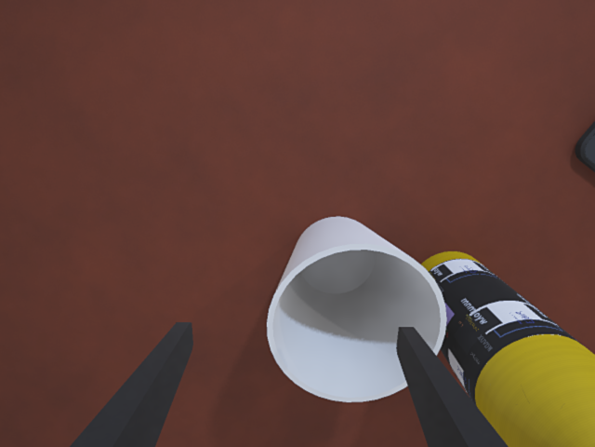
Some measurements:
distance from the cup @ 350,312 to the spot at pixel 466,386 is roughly 9 cm
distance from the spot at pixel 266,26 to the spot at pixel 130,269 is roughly 20 cm
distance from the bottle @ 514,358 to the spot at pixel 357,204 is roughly 14 cm
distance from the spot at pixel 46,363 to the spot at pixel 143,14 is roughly 28 cm
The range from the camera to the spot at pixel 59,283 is 28 cm.
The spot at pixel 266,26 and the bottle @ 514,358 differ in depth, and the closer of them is the bottle @ 514,358.
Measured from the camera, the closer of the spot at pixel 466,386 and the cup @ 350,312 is the spot at pixel 466,386.
